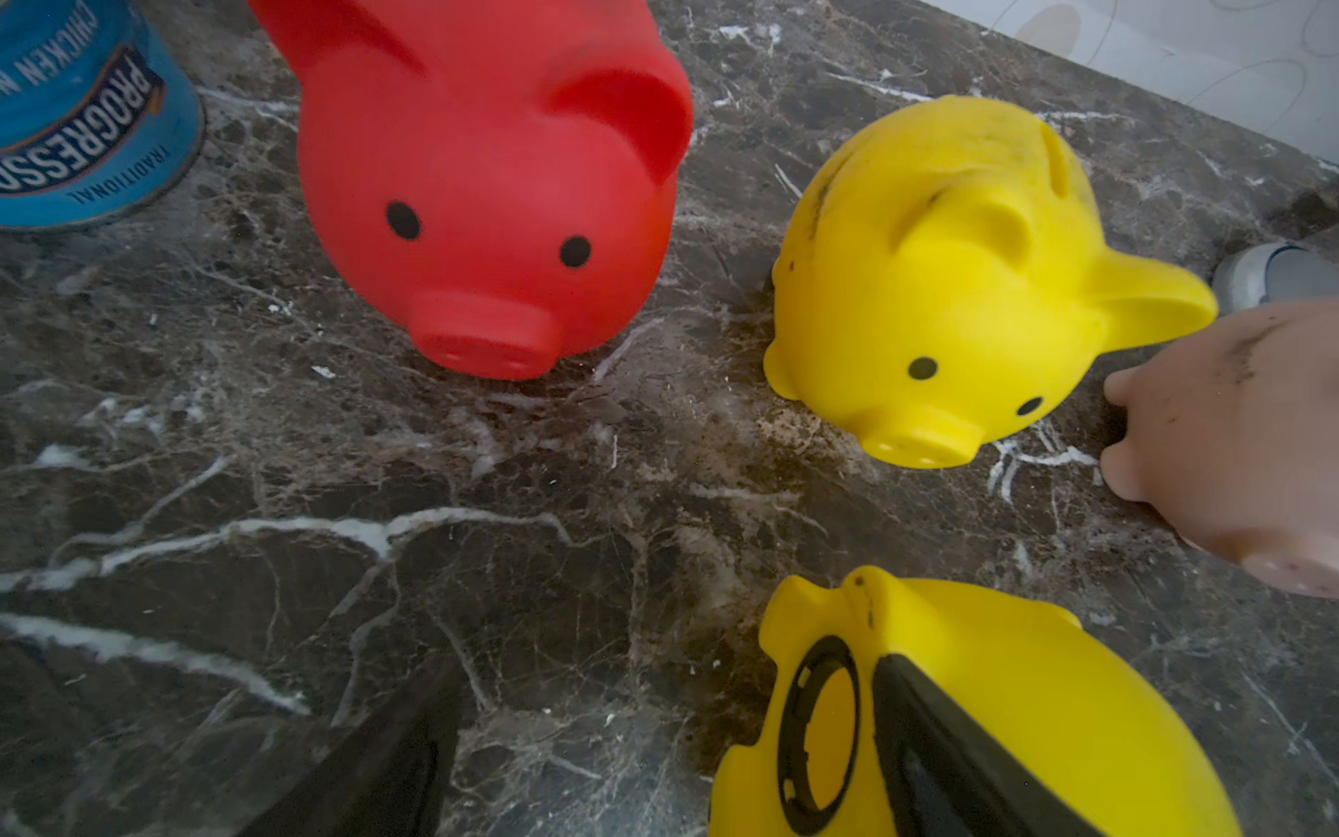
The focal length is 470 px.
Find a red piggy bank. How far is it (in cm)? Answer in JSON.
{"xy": [495, 126], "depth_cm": 9.4}
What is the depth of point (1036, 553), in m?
0.22
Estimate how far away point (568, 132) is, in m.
0.10
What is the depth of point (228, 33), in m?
0.19
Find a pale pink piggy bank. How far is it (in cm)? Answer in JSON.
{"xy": [1215, 425], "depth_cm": 19.6}
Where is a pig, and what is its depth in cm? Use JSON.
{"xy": [955, 289], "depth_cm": 12.5}
